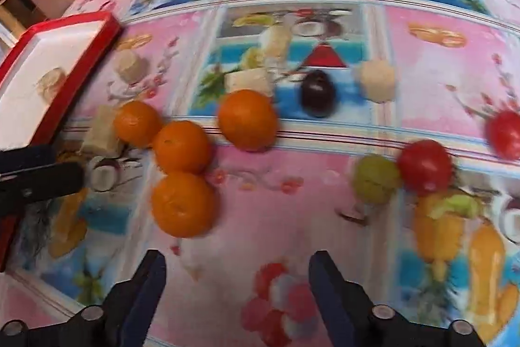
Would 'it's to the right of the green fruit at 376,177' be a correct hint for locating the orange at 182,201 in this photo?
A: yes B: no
B
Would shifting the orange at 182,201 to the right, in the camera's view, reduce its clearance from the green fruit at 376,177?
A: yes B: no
A
